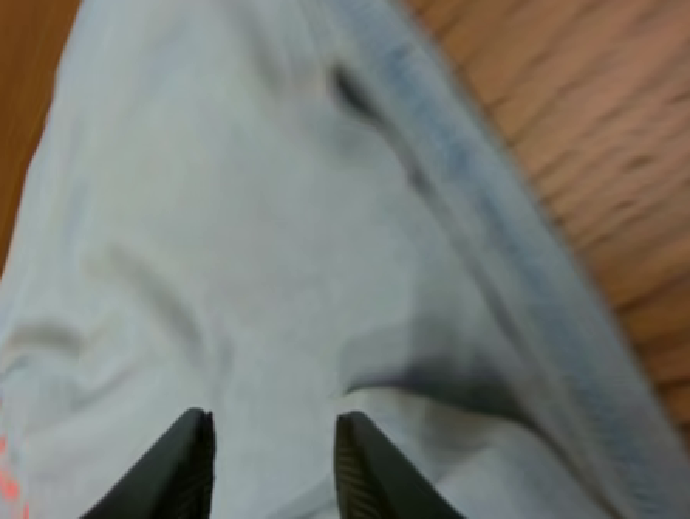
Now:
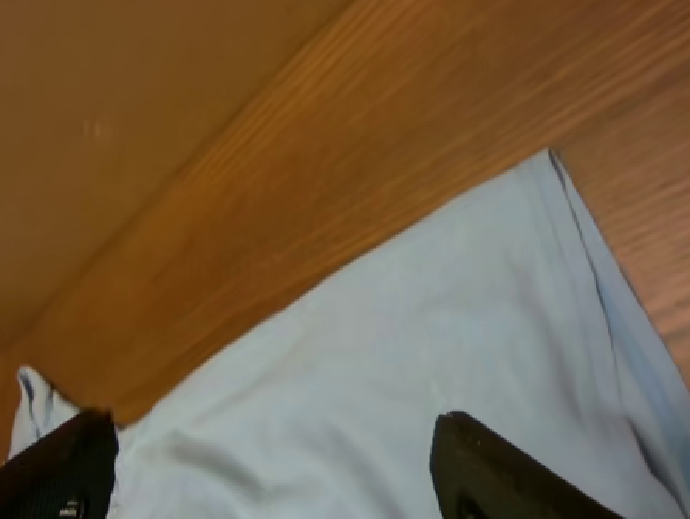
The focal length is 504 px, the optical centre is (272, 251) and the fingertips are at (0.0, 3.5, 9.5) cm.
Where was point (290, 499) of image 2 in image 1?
[105, 341]
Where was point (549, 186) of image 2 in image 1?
out of view
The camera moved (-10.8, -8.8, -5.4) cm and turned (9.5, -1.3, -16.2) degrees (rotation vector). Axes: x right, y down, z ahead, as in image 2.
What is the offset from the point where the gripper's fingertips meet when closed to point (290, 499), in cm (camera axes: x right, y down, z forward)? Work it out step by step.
Same point in image 1: (105, 341)
Lens distortion: small
With the camera's turn undone = (105, 341) rotated by (-9.5, 1.3, 16.2) degrees = (81, 377)
Parallax in x = 81 − 290 = -209 px
Pixels from centre = 81 − 272 = -191 px
Depth = (focal length × move right − pixels from centre × move ahead) ÷ parallax = (504 × (-10.8) − (-191) × (-5.4)) ÷ (-209) = (-5443.2 − 1031.4) ÷ (-209) = -6474.6 ÷ (-209) = 31.0 cm
Right of the camera = (x − centre x) × depth ÷ focal length = (290 − 272) × 31.0 ÷ 504 = 1.1 cm
Down from the camera = (y − centre y) × depth ÷ focal length = (499 − 251) × 31.0 ÷ 504 = 15.3 cm
Offset = (right, down, depth) − fingertips = (1.1, 15.3, 31.0) − (0.0, 3.5, 9.5) = (1.1, 11.8, 21.5) cm
Between the fingers? no
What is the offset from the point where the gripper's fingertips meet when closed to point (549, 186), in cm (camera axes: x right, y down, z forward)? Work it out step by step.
Same point in image 1: out of view, so can't triangulate
Depth ≈ 23.3 cm
Right of the camera ≈ 13.0 cm
Down from the camera ≈ -3.0 cm
Offset = (right, down, depth) − fingertips = (13.0, -3.0, 23.3) − (0.0, 3.5, 9.5) = (13.0, -6.5, 13.8) cm
Between the fingers? no
